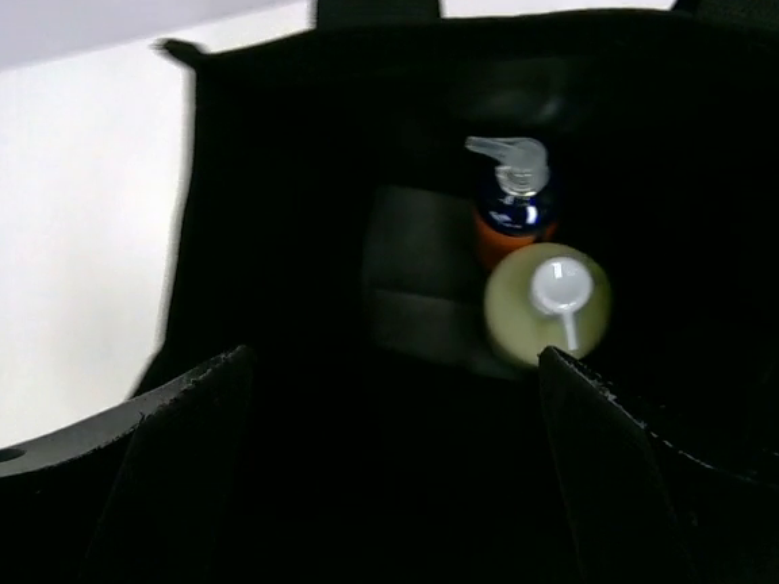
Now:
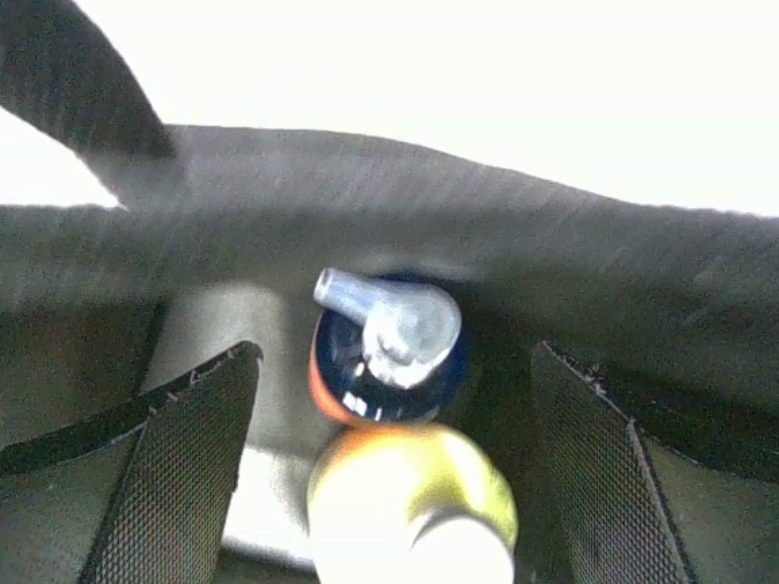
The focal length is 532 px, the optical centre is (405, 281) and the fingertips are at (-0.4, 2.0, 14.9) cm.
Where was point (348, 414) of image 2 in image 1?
[499, 232]
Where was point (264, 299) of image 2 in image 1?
[440, 207]
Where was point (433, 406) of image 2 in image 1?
[549, 215]
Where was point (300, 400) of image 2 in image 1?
[470, 268]
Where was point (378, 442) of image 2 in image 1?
[520, 249]
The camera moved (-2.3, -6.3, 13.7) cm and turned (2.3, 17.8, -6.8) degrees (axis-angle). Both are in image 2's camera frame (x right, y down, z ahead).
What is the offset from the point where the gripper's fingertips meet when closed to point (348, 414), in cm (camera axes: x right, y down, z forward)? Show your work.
Same point in image 1: (499, 232)
Lens distortion: small
With the camera's turn undone = (499, 232) rotated by (-2.3, -17.8, 6.8) degrees = (336, 255)
Parallax in y = 255 - 414 = -159 px
Pixels from centre = 255 - 281 = -26 px
Depth = (focal length * move down - pixels from centre * move ahead) / parallax = (532 * (-6.3) - (-26) * 13.7) / (-159) = (-3351.6 - (-356.2)) / (-159) = -2995.4 / (-159) = 18.8 cm
Right of the camera = (x - centre x) * depth / focal length = (348 - 405) * 18.8 / 532 = -2.0 cm
Down from the camera = (y - centre y) * depth / focal length = (414 - 281) * 18.8 / 532 = 4.7 cm
From the fingertips = (right, down, depth) - fingertips = (-2.0, 4.7, 18.8) - (-0.4, 2.0, 14.9) = (-1.6, 2.7, 3.9) cm
Would the fingertips close on that exact spot? no
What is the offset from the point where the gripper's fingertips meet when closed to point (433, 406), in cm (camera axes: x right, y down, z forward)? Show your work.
Same point in image 1: (549, 215)
Lens distortion: small
With the camera's turn undone = (549, 215) rotated by (-2.3, -17.8, 6.8) degrees = (386, 246)
Parallax in y = 246 - 406 = -160 px
Pixels from centre = 246 - 281 = -35 px
Depth = (focal length * move down - pixels from centre * move ahead) / parallax = (532 * (-6.3) - (-35) * 13.7) / (-160) = (-3351.6 - (-479.5)) / (-160) = -2872.1 / (-160) = 18.0 cm
Right of the camera = (x - centre x) * depth / focal length = (433 - 405) * 18.0 / 532 = 0.9 cm
Down from the camera = (y - centre y) * depth / focal length = (406 - 281) * 18.0 / 532 = 4.2 cm
From the fingertips = (right, down, depth) - fingertips = (0.9, 4.2, 18.0) - (-0.4, 2.0, 14.9) = (1.3, 2.2, 3.1) cm
Would the fingertips close on that exact spot? no
